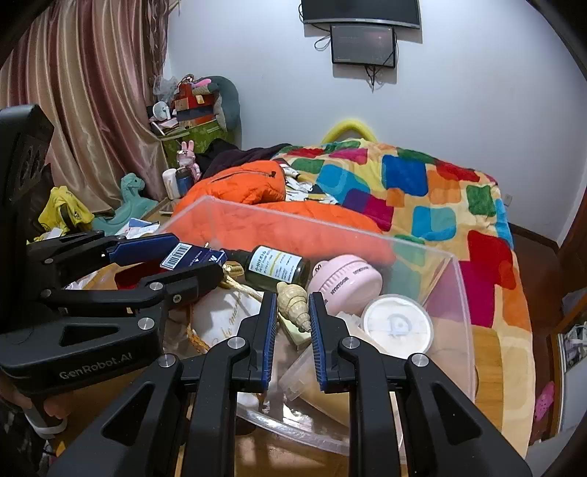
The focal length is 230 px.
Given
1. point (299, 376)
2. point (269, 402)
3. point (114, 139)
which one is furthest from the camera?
point (114, 139)

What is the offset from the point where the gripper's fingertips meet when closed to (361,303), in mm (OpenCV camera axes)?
(54, 9, 34)

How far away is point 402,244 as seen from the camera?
169mm

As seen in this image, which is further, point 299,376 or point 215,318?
point 215,318

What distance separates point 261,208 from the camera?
207 millimetres

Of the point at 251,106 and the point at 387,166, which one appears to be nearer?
the point at 387,166

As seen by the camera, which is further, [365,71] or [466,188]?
[365,71]

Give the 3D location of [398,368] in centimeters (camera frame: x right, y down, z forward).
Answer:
(3.9, 4.4, 6.5)

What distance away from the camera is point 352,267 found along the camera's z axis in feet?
0.525

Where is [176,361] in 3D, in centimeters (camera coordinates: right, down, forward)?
(-3.8, 4.0, 6.2)

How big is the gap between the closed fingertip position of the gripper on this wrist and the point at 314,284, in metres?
0.042

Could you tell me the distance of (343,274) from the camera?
0.156 metres

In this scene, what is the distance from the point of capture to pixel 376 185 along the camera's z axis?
630 millimetres

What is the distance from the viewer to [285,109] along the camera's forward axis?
1448mm

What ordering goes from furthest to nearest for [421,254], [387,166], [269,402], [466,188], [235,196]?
[387,166] > [466,188] > [235,196] > [421,254] > [269,402]

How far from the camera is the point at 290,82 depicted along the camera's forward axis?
4.241ft

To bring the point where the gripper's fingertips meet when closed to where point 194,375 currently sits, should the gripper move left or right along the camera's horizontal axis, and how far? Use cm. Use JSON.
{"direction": "left", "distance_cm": 3.3}

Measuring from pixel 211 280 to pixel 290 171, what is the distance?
0.499m

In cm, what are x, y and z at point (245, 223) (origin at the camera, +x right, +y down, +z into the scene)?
(-4.3, -2.0, 22.0)

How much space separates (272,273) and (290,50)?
163.2 cm

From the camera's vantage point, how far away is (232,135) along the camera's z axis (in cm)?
169.4

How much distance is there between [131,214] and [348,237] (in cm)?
175.5

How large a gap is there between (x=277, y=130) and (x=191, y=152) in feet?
2.774

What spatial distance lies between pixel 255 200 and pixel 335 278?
0.748 feet

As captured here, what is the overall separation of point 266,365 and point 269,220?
152mm

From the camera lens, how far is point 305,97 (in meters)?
1.333

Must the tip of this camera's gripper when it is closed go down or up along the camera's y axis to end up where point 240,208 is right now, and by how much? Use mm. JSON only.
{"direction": "up", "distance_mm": 70}
